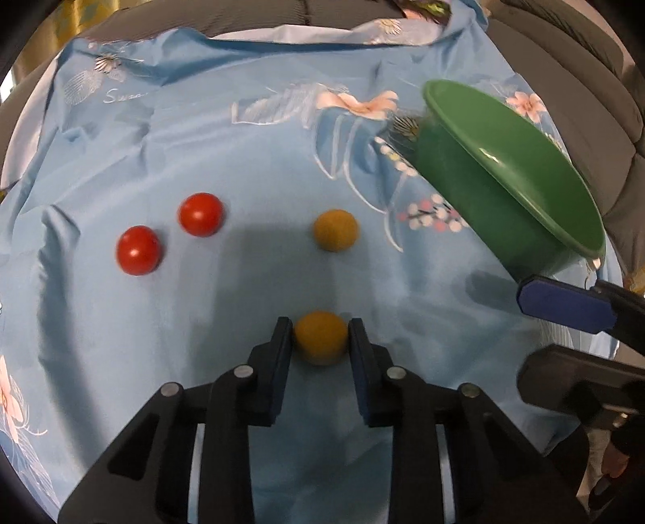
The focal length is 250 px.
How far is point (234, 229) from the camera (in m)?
0.154
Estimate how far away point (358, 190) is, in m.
0.180
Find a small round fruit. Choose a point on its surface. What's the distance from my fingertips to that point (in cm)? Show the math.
Where the fingertips would meet: at (322, 327), depth ≈ 13.1 cm
Small round fruit: at (320, 336), depth ≈ 10.6 cm
Forward = object depth − fingertip depth = 10.6 − 13.1 = -2.5 cm
Right of the fingertips ≈ -0.1 cm
Down from the fingertips ≈ -0.3 cm
Distance = √(forward² + right² + down²) = √((-2.5)² + (-0.1)² + (-0.3)²) = 2.5 cm
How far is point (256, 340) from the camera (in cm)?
12.3
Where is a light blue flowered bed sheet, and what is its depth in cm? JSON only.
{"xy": [201, 161], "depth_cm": 17.4}
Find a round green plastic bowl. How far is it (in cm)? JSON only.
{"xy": [504, 189], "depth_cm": 10.2}
